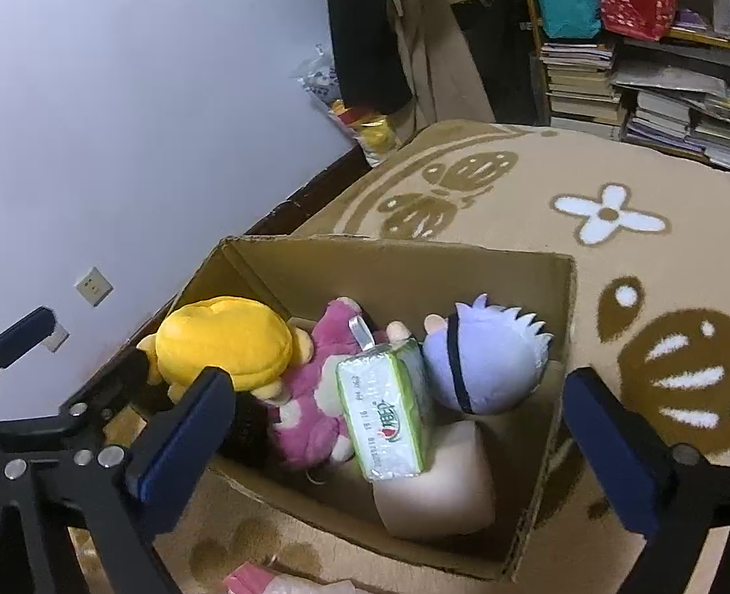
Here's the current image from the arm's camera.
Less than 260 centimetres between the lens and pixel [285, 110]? yes
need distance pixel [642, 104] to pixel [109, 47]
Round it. Roughly 1.36 metres in a straight line.
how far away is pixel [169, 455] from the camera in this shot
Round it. 0.08 metres from the camera.
